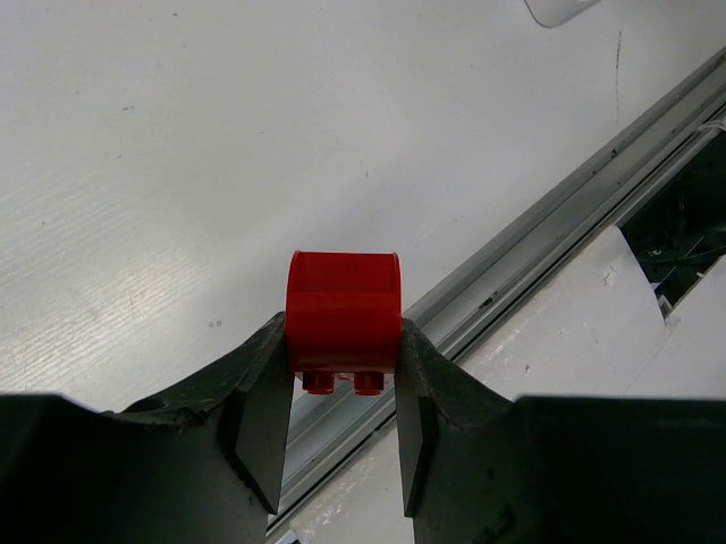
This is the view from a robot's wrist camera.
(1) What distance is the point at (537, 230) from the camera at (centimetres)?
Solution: I'd estimate 42.7 cm.
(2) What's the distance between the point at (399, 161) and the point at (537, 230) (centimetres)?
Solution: 15.7 cm
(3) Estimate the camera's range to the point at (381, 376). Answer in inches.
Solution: 5.4 in or so.
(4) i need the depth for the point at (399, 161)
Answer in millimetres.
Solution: Maybe 370 mm.
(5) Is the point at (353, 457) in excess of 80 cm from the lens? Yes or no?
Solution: no
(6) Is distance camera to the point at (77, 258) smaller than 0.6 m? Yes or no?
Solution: yes
